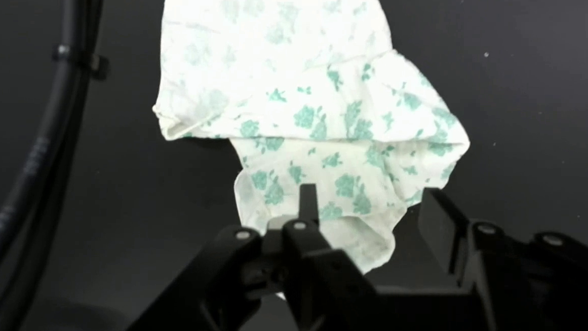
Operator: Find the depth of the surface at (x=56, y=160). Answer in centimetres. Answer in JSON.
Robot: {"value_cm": 27.4}
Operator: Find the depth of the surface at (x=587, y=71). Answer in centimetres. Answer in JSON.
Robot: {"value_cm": 23.1}
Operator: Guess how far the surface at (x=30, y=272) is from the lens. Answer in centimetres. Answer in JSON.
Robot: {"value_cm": 30.5}
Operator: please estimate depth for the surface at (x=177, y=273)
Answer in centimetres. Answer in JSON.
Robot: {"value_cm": 29.9}
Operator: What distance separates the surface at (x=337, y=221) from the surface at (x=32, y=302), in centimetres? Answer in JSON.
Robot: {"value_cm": 26.7}
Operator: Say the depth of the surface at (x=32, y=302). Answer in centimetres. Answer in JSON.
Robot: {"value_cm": 31.6}
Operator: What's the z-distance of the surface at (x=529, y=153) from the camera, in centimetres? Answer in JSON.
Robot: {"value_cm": 25.0}
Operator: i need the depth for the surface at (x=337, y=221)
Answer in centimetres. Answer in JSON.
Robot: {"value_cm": 24.8}
